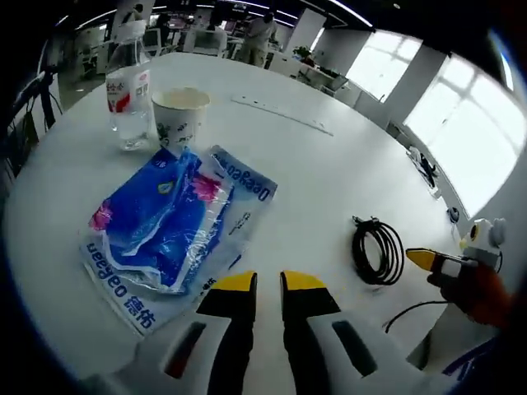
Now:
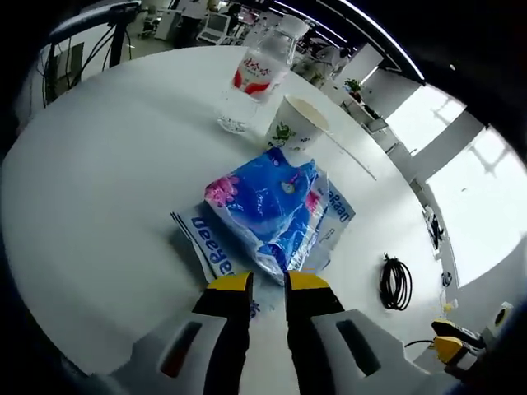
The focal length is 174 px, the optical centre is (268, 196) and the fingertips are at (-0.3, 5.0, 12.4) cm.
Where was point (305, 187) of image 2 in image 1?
[180, 180]
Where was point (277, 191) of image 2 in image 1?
[152, 195]
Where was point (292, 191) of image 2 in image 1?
[170, 189]
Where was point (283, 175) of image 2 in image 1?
[164, 175]
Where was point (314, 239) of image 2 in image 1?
[214, 232]
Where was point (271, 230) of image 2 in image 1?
[133, 242]
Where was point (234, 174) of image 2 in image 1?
[112, 195]
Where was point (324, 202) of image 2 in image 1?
[227, 185]
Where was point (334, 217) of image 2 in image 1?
[249, 198]
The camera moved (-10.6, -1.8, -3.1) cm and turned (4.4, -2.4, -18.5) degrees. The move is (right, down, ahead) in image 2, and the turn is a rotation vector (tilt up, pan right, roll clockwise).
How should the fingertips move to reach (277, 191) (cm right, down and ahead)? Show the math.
Match in image 1: (152, 195)
Lens distortion: too large to triangulate
Estimated depth ≈ 16.6 cm
Right of the camera = (x - centre x) * depth / focal length = (277 - 268) * 16.6 / 174 = 0.9 cm
Down from the camera = (y - centre y) * depth / focal length = (191 - 196) * 16.6 / 174 = -0.5 cm
Offset = (right, down, depth) - fingertips = (0.9, -0.5, 16.6) - (-0.3, 5.0, 12.4) = (1.2, -5.5, 4.2) cm
Is that point where the fingertips would close? no
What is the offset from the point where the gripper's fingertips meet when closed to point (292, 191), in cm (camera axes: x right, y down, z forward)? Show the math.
Match in image 1: (170, 189)
Lens distortion: too large to triangulate
Estimated depth ≈ 17.6 cm
Right of the camera = (x - centre x) * depth / focal length = (292 - 268) * 17.6 / 174 = 2.4 cm
Down from the camera = (y - centre y) * depth / focal length = (191 - 196) * 17.6 / 174 = -0.5 cm
Offset = (right, down, depth) - fingertips = (2.4, -0.5, 17.6) - (-0.3, 5.0, 12.4) = (2.7, -5.5, 5.2) cm
Is that point where the fingertips would close? no
